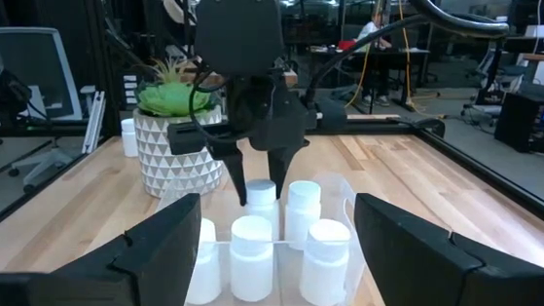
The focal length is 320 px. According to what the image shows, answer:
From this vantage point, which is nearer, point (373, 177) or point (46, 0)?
point (373, 177)

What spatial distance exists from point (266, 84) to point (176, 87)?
227 mm

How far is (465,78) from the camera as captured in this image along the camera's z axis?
425.5 centimetres

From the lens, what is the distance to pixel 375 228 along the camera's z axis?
0.10 metres

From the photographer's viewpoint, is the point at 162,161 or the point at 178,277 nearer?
the point at 178,277

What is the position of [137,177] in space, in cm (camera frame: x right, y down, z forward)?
(-23.2, 4.3, 53.5)

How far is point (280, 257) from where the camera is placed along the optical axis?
0.848 feet

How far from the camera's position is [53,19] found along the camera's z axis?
2.15 m

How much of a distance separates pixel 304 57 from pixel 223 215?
3.36 meters

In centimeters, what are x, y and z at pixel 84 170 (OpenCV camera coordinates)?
(-34.4, 3.1, 56.0)

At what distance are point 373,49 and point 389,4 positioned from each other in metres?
0.52

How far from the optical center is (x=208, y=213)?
16.99 inches

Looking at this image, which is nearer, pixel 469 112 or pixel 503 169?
pixel 503 169

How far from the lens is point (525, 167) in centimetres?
266.0

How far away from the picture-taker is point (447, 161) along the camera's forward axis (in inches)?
24.52

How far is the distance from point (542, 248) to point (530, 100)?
10.491 feet

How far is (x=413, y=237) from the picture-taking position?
3.20 inches
